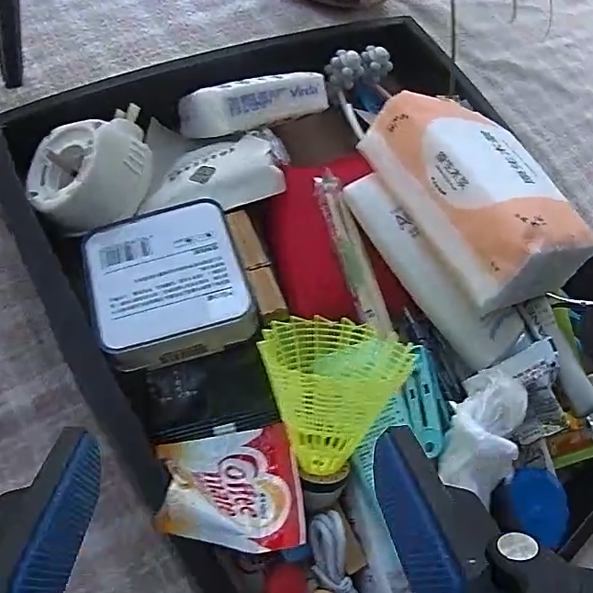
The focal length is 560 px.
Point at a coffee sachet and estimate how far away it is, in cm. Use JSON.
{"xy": [239, 488], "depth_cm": 21.4}
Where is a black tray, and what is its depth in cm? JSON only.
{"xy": [64, 252], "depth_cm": 27.2}
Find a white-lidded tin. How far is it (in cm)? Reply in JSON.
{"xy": [170, 275], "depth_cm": 25.1}
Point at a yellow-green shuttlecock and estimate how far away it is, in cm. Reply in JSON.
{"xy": [330, 392], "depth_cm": 22.5}
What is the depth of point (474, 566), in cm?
7.2
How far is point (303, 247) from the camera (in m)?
0.284
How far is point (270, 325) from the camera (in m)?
0.258
